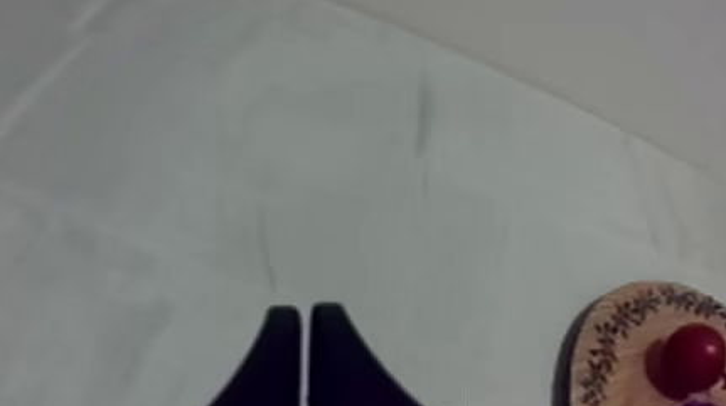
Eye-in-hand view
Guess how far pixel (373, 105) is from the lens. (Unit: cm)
Approximately 54.5 cm
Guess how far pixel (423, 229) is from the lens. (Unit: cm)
Approximately 45.3 cm
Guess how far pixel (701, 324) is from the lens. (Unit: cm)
Approximately 40.9 cm
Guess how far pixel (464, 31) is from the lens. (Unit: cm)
Approximately 66.0 cm
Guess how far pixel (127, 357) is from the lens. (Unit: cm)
Approximately 30.5 cm
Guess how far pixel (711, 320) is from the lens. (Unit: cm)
Approximately 48.6 cm
